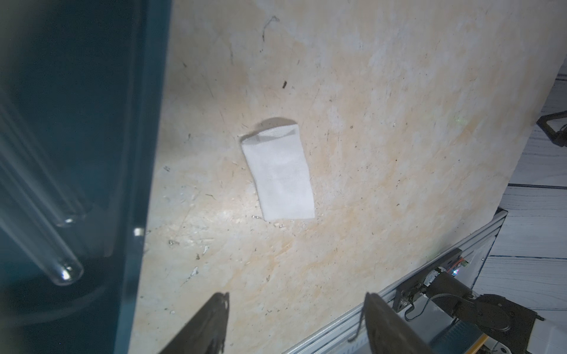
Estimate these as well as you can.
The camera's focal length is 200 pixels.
Q1. What is the white cloth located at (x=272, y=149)'s position relative to the fingertips, in the tool frame? No need to be exact.
A1. 1 centimetre left / 4 centimetres up / 9 centimetres forward.

